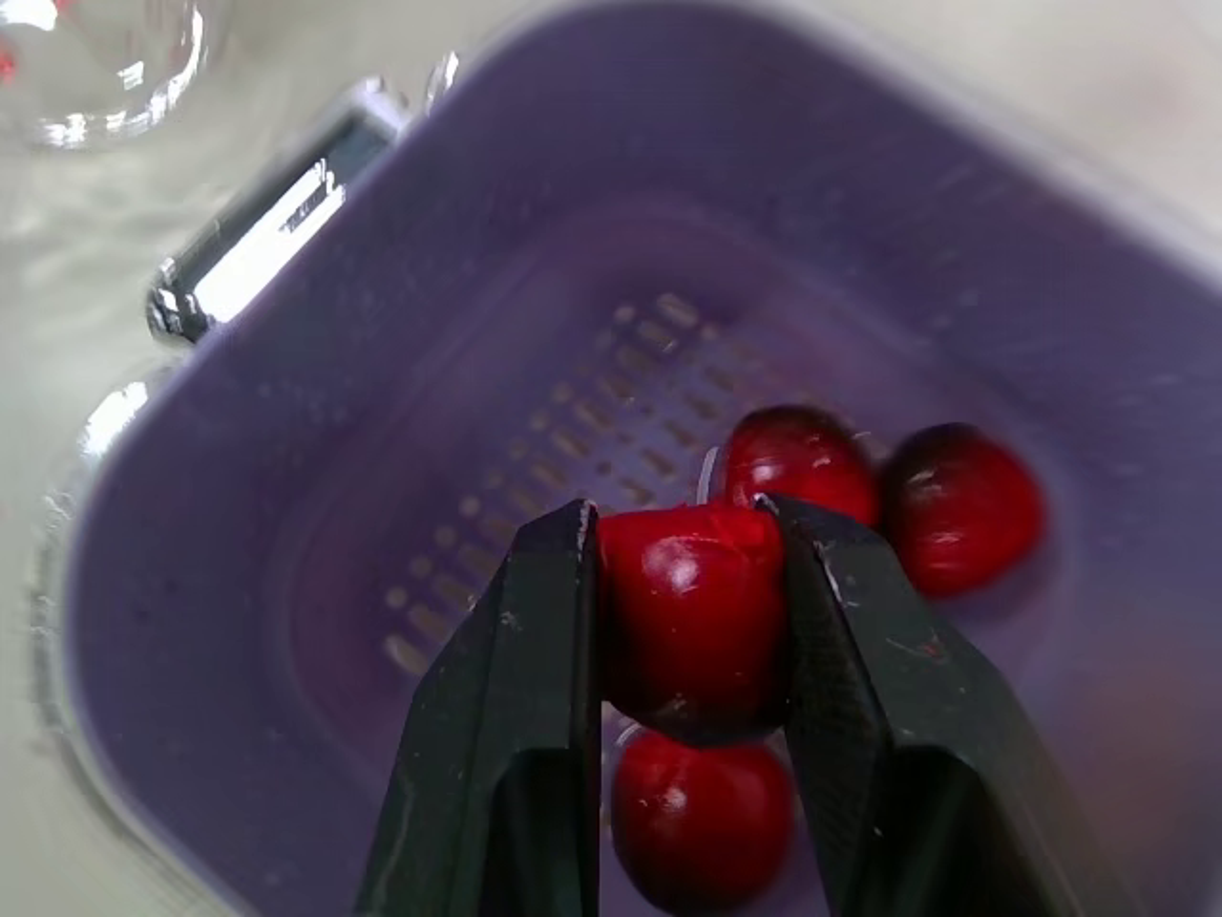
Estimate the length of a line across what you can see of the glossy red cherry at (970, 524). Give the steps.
Actual size ≈ 3.0 cm
Edges: (924, 433), (997, 578)
Size in the image = sqrt((997 - 924)^2 + (578 - 433)^2) = 162 px
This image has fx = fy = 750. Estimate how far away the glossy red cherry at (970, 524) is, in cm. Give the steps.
Depth = focal length * actual size / size in the image = 750 * 3.0 / 162 = 13.9 cm
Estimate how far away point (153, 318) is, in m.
0.170
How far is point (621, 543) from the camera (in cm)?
8.5
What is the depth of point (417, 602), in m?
0.155
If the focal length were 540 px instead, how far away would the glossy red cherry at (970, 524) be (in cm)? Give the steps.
Depth = focal length * actual size / size in the image = 540 * 3.0 / 162 = 10.0 cm
